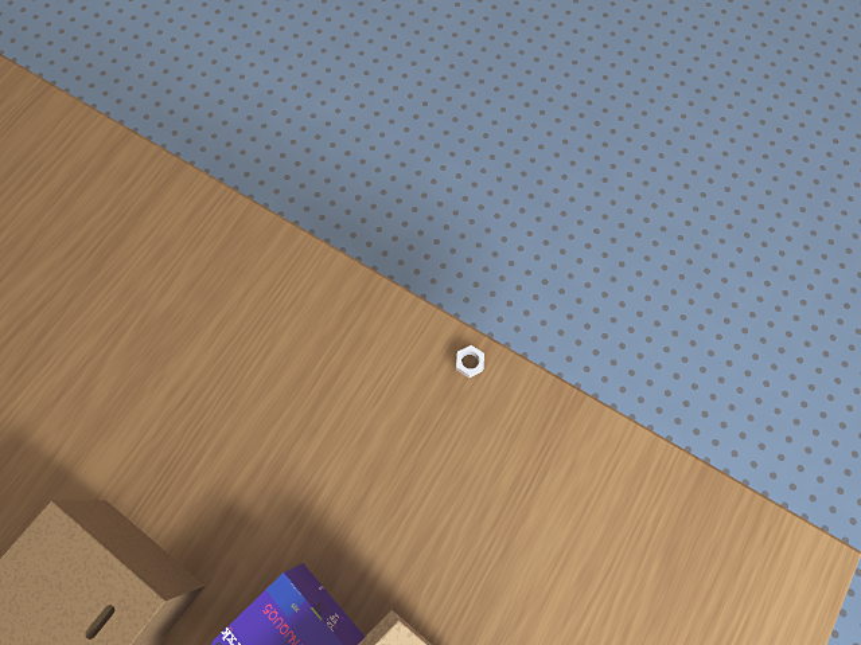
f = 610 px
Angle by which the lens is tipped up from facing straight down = 16 deg
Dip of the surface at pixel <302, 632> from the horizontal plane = 0 deg
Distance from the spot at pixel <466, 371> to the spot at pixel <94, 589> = 22 cm
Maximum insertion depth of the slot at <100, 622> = 1 cm
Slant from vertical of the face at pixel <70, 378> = 90 deg
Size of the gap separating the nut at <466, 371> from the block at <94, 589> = 18 cm
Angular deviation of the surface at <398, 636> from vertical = 49 deg
